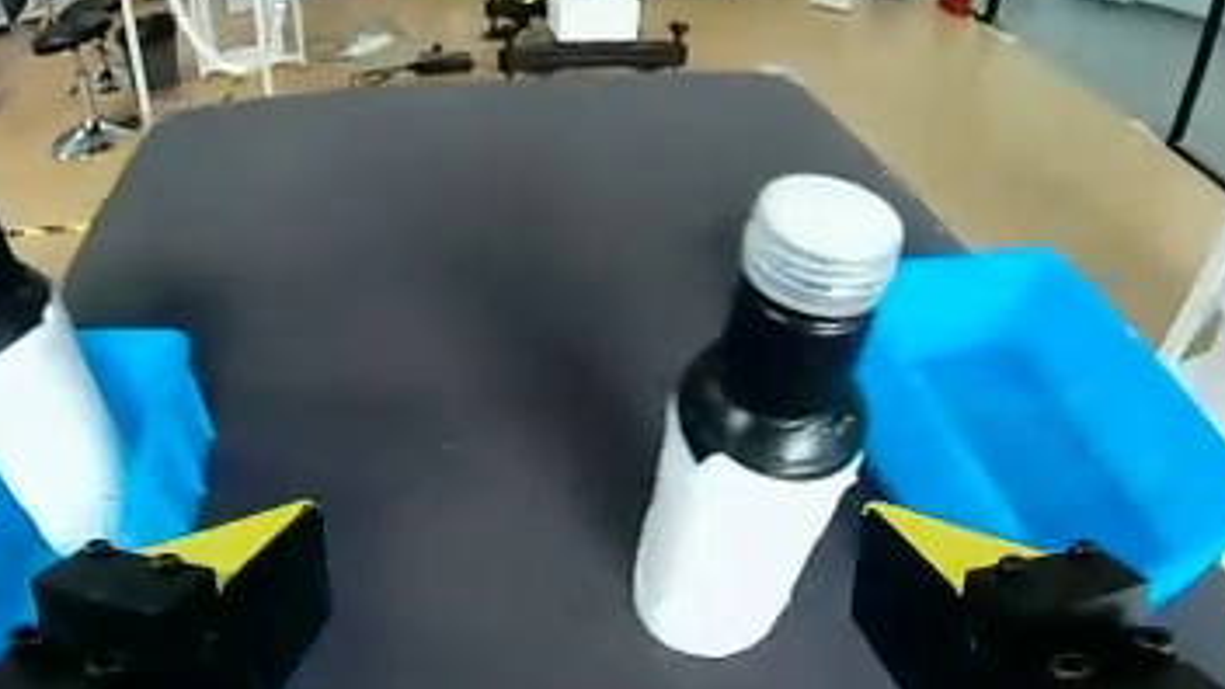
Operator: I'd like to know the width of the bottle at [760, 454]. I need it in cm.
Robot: 5.9 centimetres
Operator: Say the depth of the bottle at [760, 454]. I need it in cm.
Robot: 20.0 centimetres
